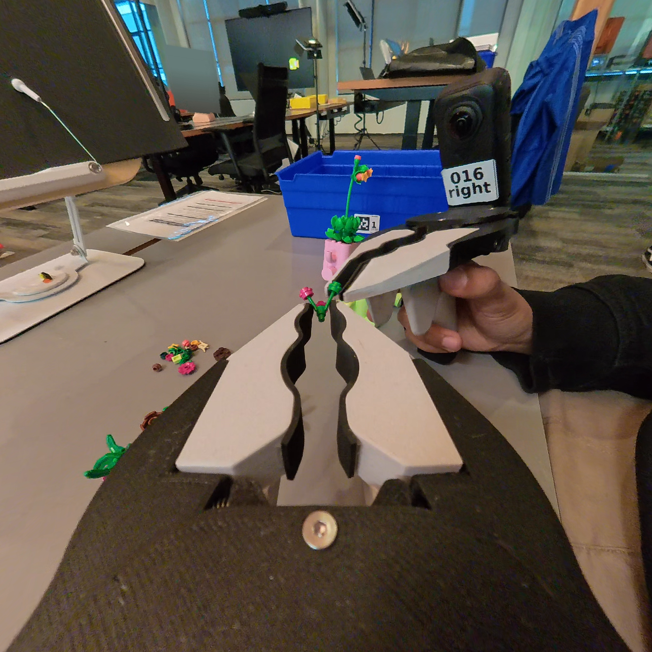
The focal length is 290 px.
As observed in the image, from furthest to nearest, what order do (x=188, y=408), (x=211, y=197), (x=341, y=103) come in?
(x=341, y=103), (x=211, y=197), (x=188, y=408)

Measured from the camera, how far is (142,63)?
388mm

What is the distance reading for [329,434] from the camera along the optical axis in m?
0.21

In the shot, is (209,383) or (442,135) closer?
(209,383)

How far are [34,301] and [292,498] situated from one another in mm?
430

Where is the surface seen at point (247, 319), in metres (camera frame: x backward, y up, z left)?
(-0.332, 0.007, 0.089)

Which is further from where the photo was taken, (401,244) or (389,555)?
(401,244)

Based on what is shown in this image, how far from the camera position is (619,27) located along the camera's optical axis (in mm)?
3773

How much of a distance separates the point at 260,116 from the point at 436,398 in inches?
93.14

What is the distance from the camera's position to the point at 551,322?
0.23 metres

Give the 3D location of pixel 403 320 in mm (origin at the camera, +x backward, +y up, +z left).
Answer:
(-254, 4, -68)

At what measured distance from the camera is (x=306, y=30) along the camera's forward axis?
476.1 cm

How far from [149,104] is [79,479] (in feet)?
1.48

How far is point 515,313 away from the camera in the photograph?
0.715ft

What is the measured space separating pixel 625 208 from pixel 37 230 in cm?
515.3

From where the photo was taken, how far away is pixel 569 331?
227mm

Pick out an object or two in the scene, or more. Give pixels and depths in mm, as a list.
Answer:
- blue bin (390, 189): 413 mm
- tall flower (336, 254): 355 mm
- counter (166, 286): 400 mm

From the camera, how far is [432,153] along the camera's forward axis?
0.54 m
